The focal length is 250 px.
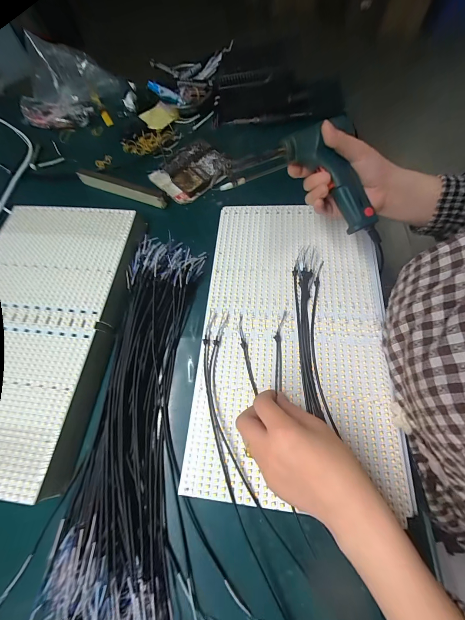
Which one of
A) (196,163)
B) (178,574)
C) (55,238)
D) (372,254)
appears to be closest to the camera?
(178,574)

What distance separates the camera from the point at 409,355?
0.22 m

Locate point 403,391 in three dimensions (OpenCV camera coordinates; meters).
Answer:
(0.171, 0.082, 0.251)

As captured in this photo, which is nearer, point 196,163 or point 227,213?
point 227,213

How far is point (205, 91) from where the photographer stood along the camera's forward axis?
540 mm

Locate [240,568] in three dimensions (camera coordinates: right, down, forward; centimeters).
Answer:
(0.8, 27.2, 26.3)

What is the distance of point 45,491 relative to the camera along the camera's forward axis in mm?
290

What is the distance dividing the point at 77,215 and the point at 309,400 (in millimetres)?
474

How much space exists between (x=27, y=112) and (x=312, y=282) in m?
0.77

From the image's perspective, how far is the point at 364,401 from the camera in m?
0.30

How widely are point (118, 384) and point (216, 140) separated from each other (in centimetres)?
55.6

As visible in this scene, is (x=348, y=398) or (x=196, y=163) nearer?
(x=348, y=398)

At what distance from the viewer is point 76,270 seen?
0.39 m

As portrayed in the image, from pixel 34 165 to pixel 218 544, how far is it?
75.0cm

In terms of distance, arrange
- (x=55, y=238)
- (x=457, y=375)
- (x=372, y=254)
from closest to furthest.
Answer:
1. (x=457, y=375)
2. (x=372, y=254)
3. (x=55, y=238)

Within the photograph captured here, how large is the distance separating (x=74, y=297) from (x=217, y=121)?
488mm

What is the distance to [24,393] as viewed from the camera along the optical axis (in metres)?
0.32

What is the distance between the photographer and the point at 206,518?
286 millimetres

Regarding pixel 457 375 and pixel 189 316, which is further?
pixel 189 316

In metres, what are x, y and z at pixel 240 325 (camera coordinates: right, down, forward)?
(0.012, 0.022, 0.353)

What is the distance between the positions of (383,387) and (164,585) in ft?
1.05

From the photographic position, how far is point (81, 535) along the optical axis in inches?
10.81

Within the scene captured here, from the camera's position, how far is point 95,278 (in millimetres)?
382
